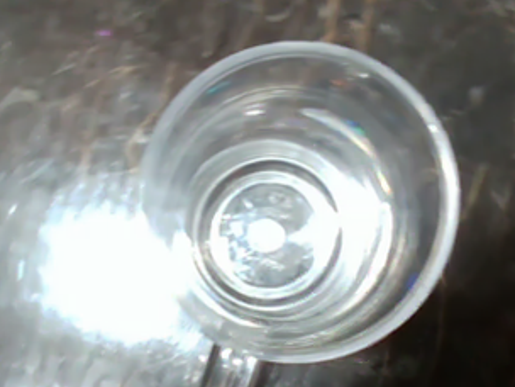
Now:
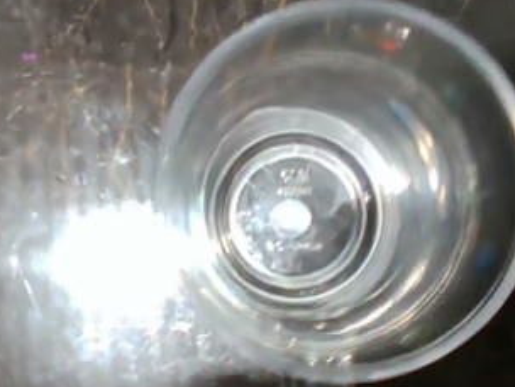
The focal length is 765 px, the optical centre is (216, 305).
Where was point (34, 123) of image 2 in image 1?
[77, 83]
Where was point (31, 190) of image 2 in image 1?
[54, 139]
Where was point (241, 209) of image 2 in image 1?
[226, 213]
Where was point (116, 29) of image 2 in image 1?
[173, 28]
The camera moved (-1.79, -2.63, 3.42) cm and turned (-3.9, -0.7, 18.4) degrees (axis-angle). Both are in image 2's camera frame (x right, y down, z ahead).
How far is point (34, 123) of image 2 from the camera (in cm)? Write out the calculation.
Match in image 1: (77, 83)
Lens distortion: small
With the camera's turn undone = (77, 83) rotated by (3.9, 0.7, -18.4) degrees = (11, 82)
Shift in y = 82 − 123 = -41 px
Pixels from centre = 82 − 305 = -223 px
Depth = (focal length × move down − pixels from centre × move ahead) / shift = (765 × (-2.63) − (-223) × 3.42) / (-41) = (-2011.95 − (-762.66)) / (-41) = -1249.29 / (-41) = 30.5 cm
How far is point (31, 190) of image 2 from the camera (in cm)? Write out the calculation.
Match in image 1: (54, 139)
Lens distortion: small
With the camera's turn undone = (54, 139) rotated by (3.9, 0.7, -18.4) degrees = (8, 144)
Shift in y = 144 − 190 = -46 px
Pixels from centre = 144 − 305 = -161 px
Depth = (focal length × move down − pixels from centre × move ahead) / shift = (765 × (-2.63) − (-161) × 3.42) / (-46) = (-2011.95 − (-550.62)) / (-46) = -1461.33 / (-46) = 31.8 cm
